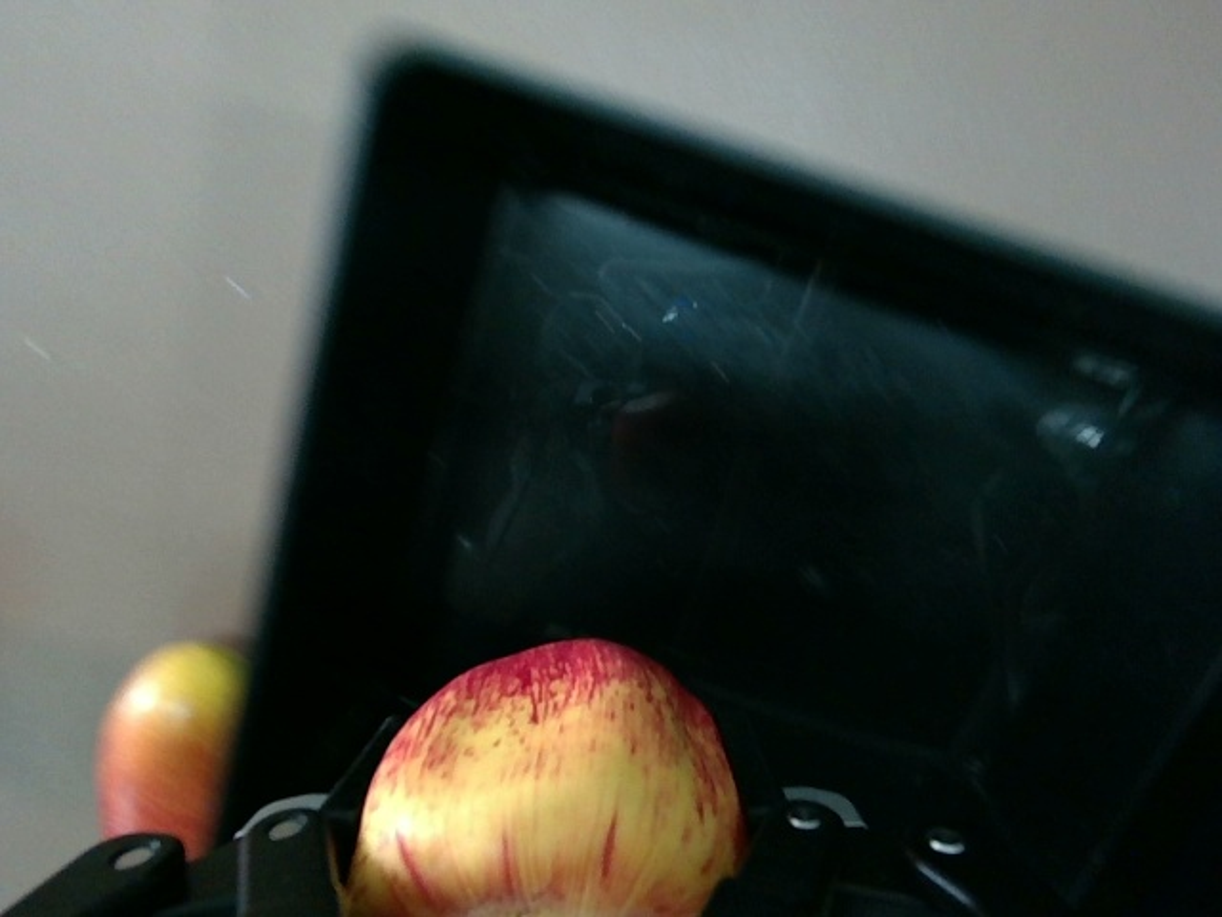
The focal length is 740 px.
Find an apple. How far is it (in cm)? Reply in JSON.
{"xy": [550, 788], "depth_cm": 10.3}
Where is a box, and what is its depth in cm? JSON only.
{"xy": [764, 480], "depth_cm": 26.9}
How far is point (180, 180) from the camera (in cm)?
26.5
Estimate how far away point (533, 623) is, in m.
0.294
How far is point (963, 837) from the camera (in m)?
0.104
